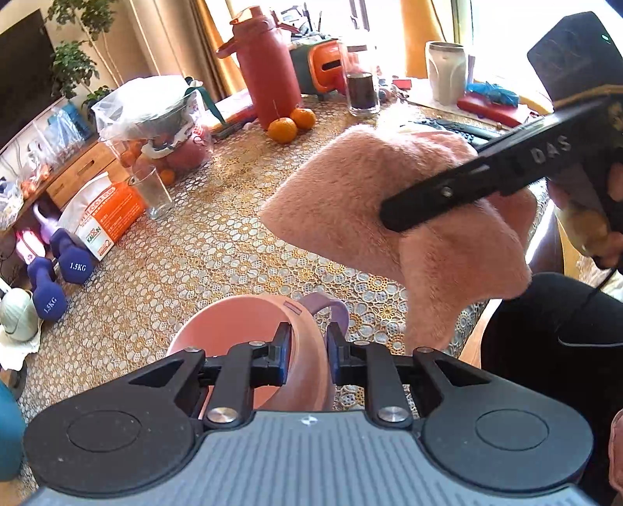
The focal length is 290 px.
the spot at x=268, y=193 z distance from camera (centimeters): 41
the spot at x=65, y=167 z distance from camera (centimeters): 108
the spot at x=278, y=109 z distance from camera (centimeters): 51
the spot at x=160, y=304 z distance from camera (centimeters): 32
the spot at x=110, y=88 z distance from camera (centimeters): 121
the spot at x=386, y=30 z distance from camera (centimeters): 211
